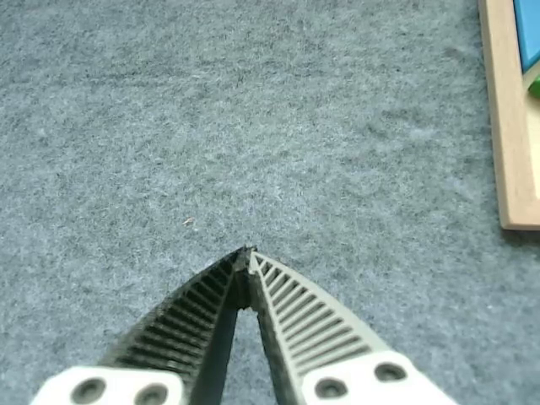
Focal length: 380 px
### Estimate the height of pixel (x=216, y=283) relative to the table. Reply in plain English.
Its height is 4.5 cm.

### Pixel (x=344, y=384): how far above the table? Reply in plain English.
Its height is 7.3 cm.

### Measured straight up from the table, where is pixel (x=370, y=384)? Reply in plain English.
Its height is 7.3 cm.

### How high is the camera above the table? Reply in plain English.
It's 15.3 cm up.

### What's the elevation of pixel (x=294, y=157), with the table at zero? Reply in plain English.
Its height is 0.0 cm.

